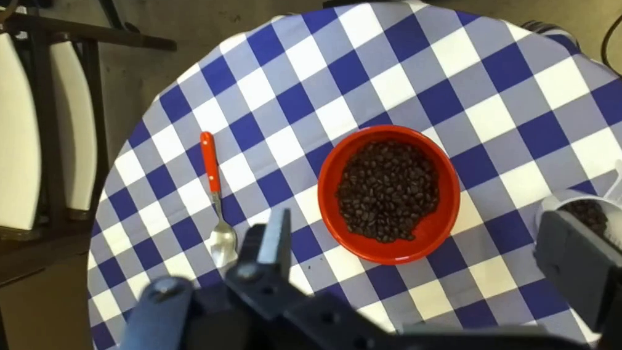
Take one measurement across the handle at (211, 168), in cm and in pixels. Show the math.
True span: about 8.7 cm
Opposite edges: (205, 132), (215, 192)
Span in the image = sqrt((215 - 205)^2 + (192 - 132)^2) = 61 px
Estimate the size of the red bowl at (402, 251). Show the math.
True span: about 16.7 cm
Opposite edges: (318, 194), (459, 194)
Span in the image = 459 - 318 = 141 px
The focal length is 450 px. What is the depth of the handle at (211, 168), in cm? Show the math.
Distance from the camera = focal length * true span / span in the image = 450 * 8.7 / 61 = 64.2 cm
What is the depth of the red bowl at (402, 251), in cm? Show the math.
Distance from the camera = focal length * true span / span in the image = 450 * 16.7 / 141 = 53.3 cm
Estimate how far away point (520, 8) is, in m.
1.201
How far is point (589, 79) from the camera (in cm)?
49.6
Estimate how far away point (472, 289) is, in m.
0.569
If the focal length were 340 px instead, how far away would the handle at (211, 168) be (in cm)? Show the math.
Distance from the camera = focal length * true span / span in the image = 340 * 8.7 / 61 = 48.5 cm
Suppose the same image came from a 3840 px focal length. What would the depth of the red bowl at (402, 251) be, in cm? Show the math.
Distance from the camera = focal length * true span / span in the image = 3840 * 16.7 / 141 = 454.8 cm
